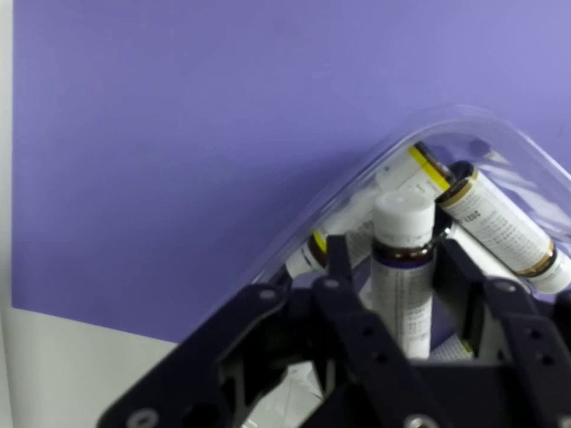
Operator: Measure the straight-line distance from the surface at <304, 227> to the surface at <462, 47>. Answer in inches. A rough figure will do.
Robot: around 4 in
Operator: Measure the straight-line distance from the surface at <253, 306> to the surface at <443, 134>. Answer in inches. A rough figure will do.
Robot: around 5 in
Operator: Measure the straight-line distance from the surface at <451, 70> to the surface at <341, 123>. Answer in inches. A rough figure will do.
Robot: around 2 in
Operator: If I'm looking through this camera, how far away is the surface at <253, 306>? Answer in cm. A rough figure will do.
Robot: around 11 cm
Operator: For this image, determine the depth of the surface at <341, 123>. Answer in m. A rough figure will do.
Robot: around 0.21 m
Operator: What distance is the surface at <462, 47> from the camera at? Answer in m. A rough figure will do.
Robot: around 0.19 m
